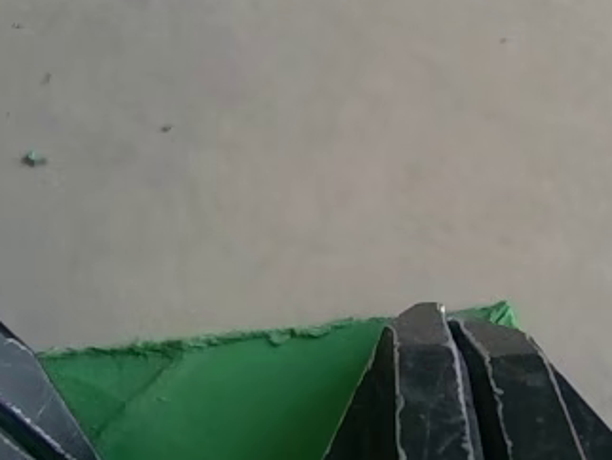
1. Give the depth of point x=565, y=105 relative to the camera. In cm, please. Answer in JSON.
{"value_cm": 12.9}
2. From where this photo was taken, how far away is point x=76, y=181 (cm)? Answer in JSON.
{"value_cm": 13.0}
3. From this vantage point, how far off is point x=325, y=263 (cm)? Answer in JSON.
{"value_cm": 11.6}
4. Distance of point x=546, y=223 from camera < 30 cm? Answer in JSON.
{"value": true}
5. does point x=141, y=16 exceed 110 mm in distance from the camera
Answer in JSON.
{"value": true}
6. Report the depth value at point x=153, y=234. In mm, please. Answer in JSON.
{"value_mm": 122}
